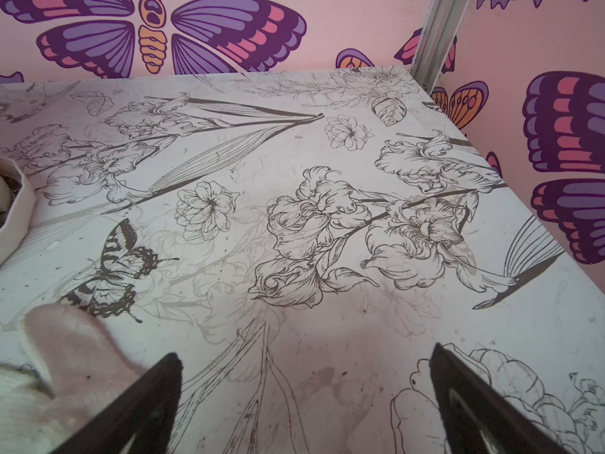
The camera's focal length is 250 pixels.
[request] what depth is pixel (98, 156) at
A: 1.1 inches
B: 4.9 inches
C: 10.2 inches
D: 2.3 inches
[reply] C
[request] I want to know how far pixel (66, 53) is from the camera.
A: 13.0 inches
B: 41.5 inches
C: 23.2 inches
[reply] A
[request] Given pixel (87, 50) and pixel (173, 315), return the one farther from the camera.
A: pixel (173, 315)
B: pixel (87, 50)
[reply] B
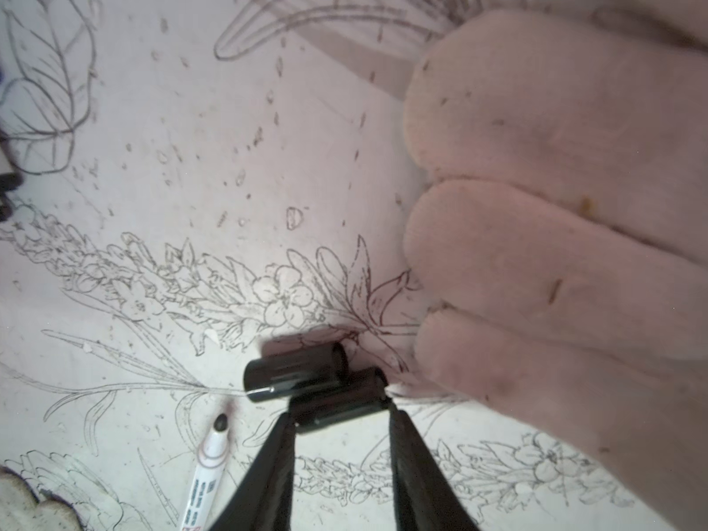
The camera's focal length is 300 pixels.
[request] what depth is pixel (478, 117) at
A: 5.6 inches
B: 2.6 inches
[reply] B
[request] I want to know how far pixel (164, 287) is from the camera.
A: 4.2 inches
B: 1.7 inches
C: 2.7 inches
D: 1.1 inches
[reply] A
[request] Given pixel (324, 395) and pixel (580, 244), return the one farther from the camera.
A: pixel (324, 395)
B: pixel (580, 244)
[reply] A
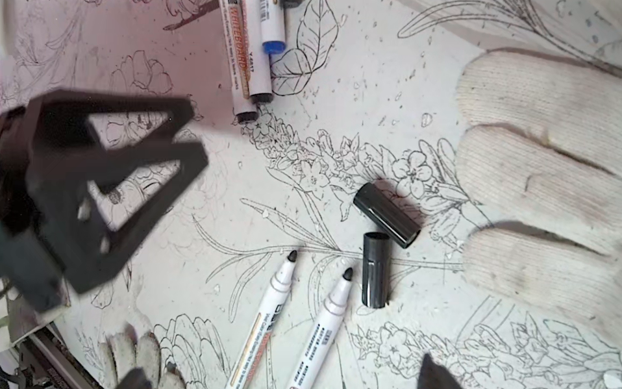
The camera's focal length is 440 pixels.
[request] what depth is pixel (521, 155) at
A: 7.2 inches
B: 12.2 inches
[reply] A
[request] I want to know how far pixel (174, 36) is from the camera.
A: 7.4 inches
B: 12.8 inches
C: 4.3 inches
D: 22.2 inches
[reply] B
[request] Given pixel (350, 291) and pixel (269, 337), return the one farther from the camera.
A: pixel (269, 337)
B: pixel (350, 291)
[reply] A
